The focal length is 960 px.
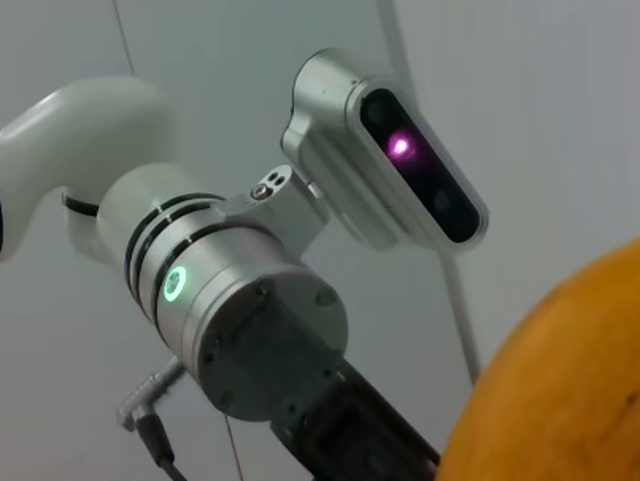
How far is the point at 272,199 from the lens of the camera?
348 mm

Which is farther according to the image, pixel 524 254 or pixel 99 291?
pixel 99 291

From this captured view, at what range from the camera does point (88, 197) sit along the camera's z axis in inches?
16.33

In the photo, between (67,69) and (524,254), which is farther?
(67,69)

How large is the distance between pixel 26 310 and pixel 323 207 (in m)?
1.05

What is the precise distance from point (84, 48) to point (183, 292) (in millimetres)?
973

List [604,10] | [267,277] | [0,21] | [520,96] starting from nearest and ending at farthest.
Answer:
[267,277] → [604,10] → [520,96] → [0,21]

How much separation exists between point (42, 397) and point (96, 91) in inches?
39.97

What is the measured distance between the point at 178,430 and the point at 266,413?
1.07m

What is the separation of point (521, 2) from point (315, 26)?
454 millimetres

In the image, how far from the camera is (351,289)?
4.211 ft

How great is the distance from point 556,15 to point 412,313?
0.60 m

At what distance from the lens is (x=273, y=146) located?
4.092 ft

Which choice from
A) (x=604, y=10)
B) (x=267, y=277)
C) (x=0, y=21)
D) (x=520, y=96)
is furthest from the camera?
(x=0, y=21)

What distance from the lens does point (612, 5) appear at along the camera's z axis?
675 millimetres

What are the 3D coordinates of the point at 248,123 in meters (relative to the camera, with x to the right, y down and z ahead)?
(-0.093, -0.153, 1.242)

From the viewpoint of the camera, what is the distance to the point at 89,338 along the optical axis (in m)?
1.33

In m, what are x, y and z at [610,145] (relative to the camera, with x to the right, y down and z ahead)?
(0.216, -0.072, 0.732)

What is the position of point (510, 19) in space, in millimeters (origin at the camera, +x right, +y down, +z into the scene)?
(164, -191, 836)

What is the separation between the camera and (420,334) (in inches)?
50.94

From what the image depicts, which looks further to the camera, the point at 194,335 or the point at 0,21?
the point at 0,21

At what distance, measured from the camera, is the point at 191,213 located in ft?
1.17

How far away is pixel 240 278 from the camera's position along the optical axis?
1.044 feet
